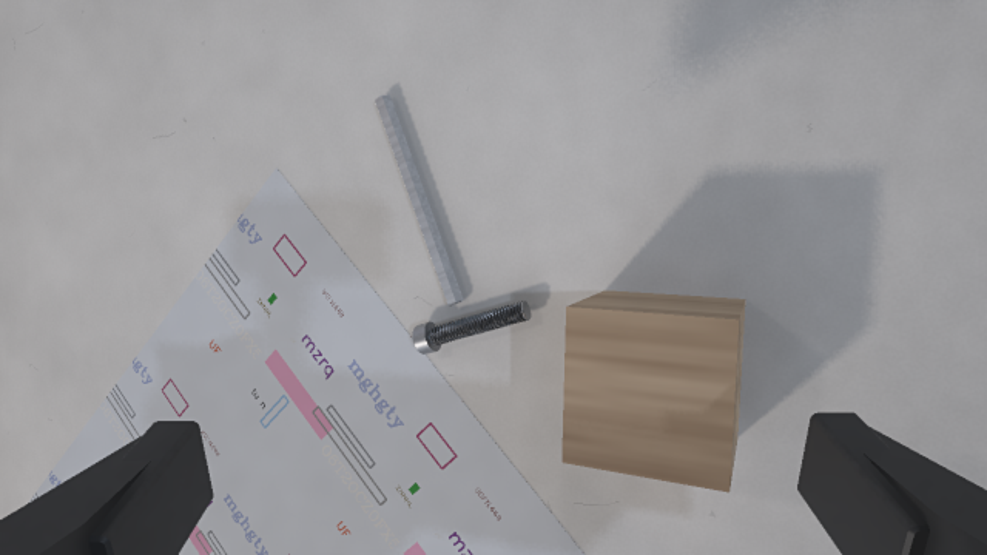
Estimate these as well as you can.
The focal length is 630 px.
For the hand to aim right at the spot at [626, 176], up or down according to its camera?
up
Euclidean distance, fingertips → the bolt?
approximately 7.7 centimetres
Gripper pointing at the spot at [299, 359] with under 4 centimetres of offset from its axis?
nope
Give the distance from the end effector fingertips to the block.
approximately 4.2 centimetres
Compute the depth of the driver bit in camera coordinates.
approximately 18.8 centimetres
What's the planar correction from the current tool axis to the driver bit?
left 2.4 centimetres; up 2.3 centimetres
Which side of the fingers is the spot at [947, 104] on, and how far over?
right 9.8 centimetres
